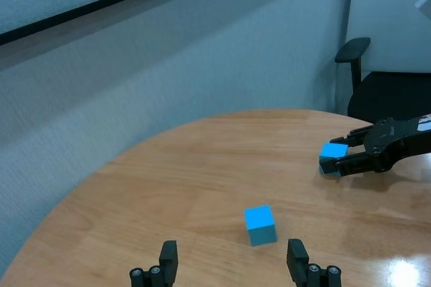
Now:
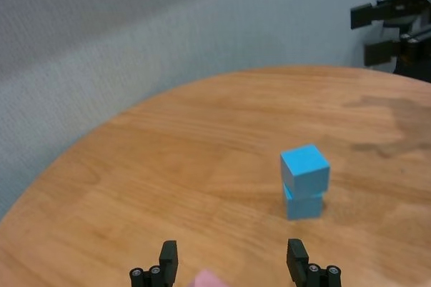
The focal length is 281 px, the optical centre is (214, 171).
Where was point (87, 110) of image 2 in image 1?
[77, 163]
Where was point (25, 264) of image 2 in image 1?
out of view
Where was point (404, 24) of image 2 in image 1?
[354, 58]
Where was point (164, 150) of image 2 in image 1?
[148, 195]
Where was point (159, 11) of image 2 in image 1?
[135, 74]
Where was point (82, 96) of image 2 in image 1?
[72, 152]
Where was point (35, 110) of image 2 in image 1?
[31, 169]
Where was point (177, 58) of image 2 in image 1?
[154, 110]
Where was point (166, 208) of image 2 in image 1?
[152, 246]
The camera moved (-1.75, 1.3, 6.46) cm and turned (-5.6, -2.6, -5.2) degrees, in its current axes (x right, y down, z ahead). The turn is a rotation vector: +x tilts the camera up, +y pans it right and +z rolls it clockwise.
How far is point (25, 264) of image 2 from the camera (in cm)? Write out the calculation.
In image 1: out of view, so can't triangulate
Estimated depth ~ 28.2 cm
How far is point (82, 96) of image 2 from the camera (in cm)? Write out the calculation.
In image 1: (72, 152)
Lens distortion: small
With the camera's turn undone = (72, 152) rotated by (5.6, 2.6, 5.2) degrees = (89, 113)
Parallax in y = 113 - 96 = 17 px
Pixels from centre = 113 - 171 = -58 px
Depth = (focal length * move down - pixels from centre * move ahead) / parallax = (281 * 1.3 - (-58) * 6.46) / 17 = (365.3 - (-374.68)) / 17 = 739.98 / 17 = 43.5 cm
